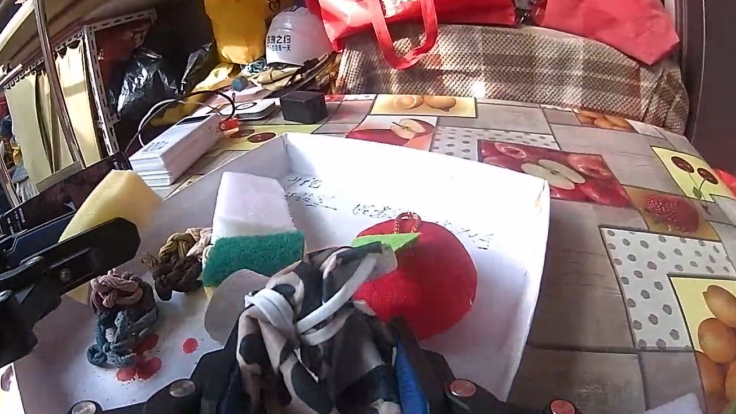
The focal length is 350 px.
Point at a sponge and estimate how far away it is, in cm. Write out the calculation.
Location: (262, 253)
Edges: (204, 264), (303, 245)
Apparent span = √((303 − 204)² + (264 − 245)²) = 101 px
Actual span ≈ 5.9 cm
Depth = focal length × actual span / apparent span = 350 × 5.9 / 101 = 20.4 cm
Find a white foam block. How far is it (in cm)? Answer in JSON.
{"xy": [252, 205], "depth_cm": 24.6}
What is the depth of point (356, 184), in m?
0.302
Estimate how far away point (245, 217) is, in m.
0.229
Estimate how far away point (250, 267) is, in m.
0.193
